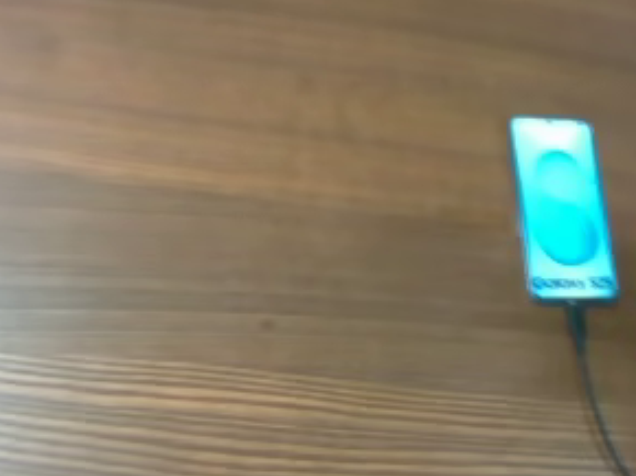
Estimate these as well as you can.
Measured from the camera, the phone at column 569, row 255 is 53 cm away.
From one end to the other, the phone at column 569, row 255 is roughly 14 cm.
